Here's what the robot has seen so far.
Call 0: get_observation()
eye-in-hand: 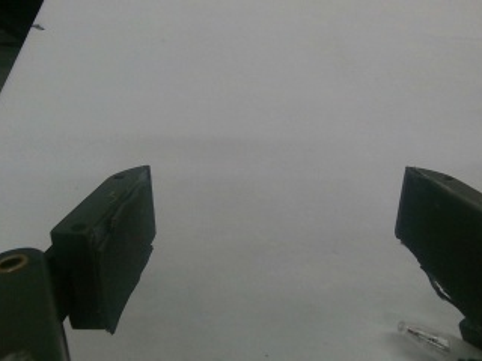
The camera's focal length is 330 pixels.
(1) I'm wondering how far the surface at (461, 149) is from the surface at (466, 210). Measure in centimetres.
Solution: 13.9
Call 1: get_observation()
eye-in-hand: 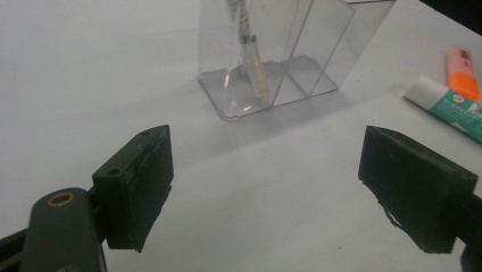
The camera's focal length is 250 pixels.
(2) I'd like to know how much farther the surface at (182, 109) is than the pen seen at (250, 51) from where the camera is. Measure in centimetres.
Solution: 3.9
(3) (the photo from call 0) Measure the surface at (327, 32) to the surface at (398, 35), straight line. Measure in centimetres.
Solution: 6.1
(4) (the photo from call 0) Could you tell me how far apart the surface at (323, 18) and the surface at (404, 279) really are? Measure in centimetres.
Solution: 21.0
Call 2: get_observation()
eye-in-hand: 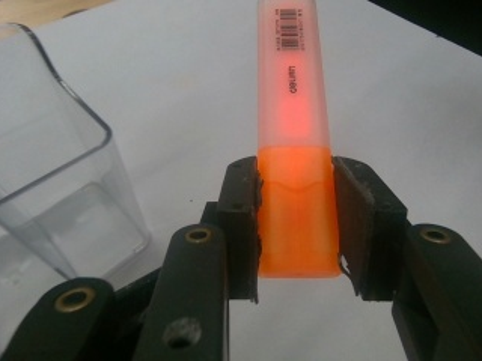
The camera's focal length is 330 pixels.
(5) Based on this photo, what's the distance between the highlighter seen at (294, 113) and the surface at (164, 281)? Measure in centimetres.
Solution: 6.0
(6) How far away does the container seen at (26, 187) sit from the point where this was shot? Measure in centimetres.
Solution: 10.4
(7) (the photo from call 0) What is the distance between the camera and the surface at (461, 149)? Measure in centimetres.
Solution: 19.1
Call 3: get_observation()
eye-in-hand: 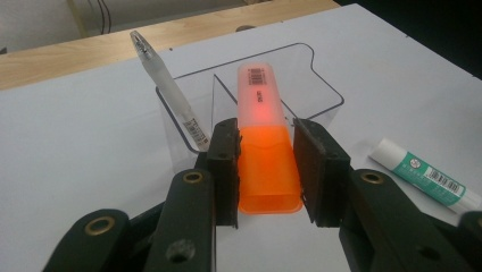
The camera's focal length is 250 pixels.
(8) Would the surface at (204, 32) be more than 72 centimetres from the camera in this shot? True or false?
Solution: False.
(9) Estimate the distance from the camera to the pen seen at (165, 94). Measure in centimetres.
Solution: 15.2
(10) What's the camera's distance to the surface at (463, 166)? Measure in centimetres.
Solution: 27.5
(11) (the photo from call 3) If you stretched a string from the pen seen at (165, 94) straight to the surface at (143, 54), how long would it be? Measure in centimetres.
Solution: 2.6
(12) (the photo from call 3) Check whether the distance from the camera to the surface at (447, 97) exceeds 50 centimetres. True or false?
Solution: False.
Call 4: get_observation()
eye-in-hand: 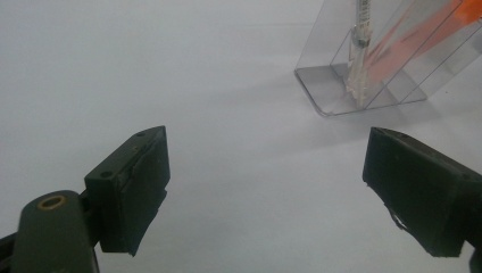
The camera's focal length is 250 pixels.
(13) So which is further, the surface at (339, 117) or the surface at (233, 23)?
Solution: surface at (233, 23)
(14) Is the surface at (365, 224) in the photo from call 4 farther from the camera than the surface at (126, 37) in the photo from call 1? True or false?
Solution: False.
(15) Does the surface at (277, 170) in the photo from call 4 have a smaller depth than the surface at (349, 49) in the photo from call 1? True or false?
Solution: True.
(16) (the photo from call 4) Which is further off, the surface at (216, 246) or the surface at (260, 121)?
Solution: surface at (260, 121)
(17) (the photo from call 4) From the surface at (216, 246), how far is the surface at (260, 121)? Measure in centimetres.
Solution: 9.4
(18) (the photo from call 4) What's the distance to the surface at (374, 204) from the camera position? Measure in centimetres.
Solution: 16.3
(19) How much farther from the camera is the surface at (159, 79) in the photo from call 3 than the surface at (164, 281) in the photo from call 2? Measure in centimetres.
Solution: 8.8
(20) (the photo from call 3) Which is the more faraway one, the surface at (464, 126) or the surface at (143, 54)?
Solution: surface at (464, 126)
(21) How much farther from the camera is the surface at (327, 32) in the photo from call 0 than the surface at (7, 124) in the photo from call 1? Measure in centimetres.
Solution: 9.0
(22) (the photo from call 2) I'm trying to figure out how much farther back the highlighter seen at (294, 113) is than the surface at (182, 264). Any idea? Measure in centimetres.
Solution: 3.2
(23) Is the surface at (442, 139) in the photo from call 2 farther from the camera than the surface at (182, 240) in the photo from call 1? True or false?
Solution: True.
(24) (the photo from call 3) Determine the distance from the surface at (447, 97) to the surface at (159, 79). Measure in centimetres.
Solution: 40.0
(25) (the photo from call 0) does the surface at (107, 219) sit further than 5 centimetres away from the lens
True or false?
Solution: True.
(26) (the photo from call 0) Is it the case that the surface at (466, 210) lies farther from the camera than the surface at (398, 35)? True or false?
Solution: False.
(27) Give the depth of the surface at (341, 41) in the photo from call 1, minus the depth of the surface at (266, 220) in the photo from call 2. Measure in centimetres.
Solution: 9.3
